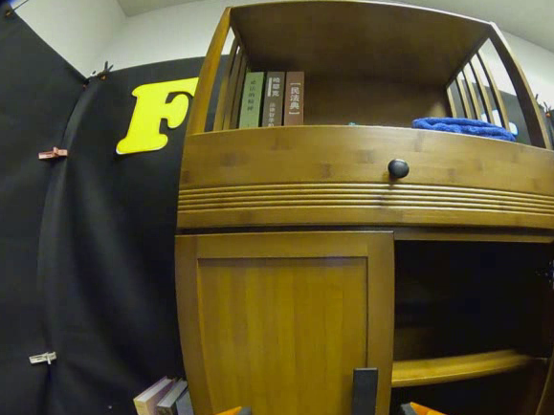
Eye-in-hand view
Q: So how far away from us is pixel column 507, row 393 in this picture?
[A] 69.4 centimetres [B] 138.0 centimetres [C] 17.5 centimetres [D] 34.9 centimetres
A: D
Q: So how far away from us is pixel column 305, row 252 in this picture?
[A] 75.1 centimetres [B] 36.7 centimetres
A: B
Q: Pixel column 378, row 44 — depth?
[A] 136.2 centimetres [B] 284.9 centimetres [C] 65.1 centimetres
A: C
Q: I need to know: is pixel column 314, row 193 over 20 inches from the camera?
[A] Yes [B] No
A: B
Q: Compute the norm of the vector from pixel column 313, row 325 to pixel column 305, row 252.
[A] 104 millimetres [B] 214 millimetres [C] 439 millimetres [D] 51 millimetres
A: A
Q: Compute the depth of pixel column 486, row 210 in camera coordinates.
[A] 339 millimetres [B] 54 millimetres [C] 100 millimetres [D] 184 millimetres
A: A
